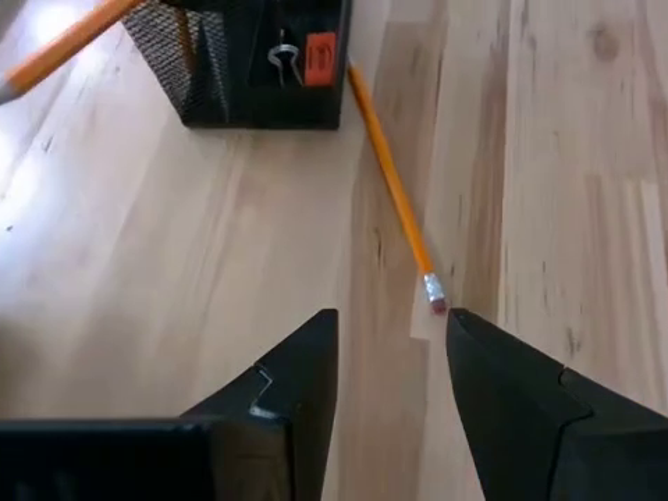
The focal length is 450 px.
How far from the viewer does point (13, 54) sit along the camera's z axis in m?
0.36

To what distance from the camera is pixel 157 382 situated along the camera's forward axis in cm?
24.1

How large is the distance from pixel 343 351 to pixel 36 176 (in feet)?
0.77

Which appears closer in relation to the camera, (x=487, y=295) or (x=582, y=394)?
(x=582, y=394)

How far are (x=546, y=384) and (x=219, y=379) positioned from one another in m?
0.20

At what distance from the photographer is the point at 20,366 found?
9.99 inches

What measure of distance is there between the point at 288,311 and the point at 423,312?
73 millimetres

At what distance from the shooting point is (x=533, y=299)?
9.24 inches

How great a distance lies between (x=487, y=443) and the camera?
0.08 metres

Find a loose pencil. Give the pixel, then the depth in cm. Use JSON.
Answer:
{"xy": [394, 185], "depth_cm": 26.8}

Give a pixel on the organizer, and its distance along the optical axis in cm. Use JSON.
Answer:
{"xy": [247, 70], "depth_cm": 27.7}

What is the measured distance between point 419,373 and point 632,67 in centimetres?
25.1

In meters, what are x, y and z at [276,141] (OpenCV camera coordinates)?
(-0.037, -0.071, 0.297)

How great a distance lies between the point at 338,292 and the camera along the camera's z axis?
250mm

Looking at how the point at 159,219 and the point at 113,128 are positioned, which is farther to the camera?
the point at 113,128

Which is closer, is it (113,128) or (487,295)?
(487,295)

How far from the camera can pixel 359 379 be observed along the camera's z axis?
229mm

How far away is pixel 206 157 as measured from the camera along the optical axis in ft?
0.98

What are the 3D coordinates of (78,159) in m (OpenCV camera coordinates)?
(-0.170, -0.061, 0.309)
